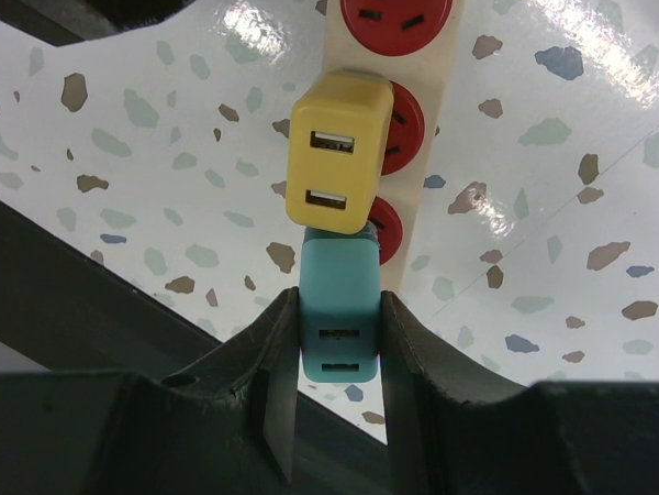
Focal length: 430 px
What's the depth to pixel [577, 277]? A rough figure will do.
0.21 m
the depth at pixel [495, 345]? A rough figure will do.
0.24 m
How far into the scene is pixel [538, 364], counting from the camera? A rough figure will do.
0.24 m
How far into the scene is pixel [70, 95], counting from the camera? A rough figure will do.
0.21 m
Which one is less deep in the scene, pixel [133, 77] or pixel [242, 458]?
pixel [242, 458]
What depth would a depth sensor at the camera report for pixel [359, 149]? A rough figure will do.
0.12 m
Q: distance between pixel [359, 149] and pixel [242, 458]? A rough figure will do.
0.08 m
